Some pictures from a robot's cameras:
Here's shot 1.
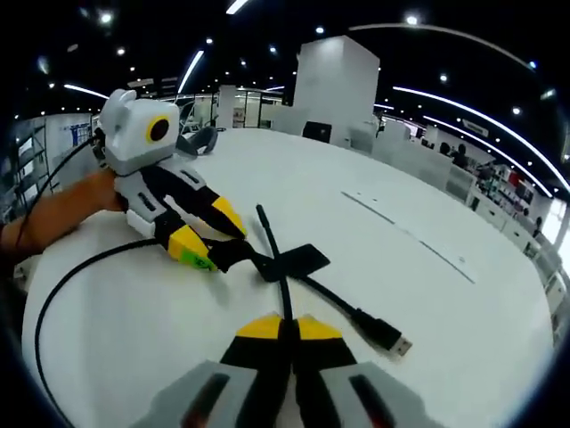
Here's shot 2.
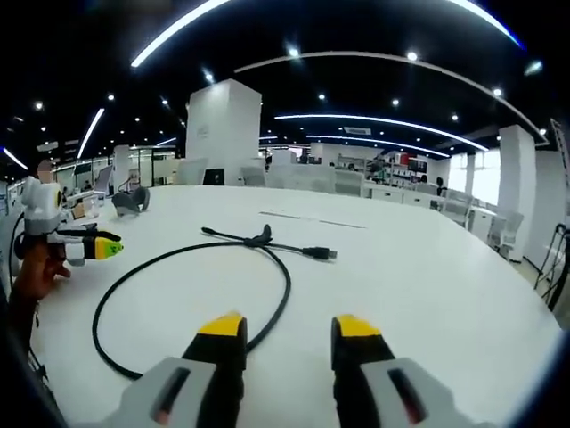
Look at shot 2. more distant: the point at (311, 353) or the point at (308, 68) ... the point at (308, 68)
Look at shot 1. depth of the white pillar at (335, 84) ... 201.9cm
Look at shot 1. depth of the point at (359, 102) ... 233.1cm
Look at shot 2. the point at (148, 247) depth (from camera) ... 26.5cm
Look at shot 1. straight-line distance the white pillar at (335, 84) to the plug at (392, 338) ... 290.9cm
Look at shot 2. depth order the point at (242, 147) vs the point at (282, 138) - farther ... the point at (282, 138)
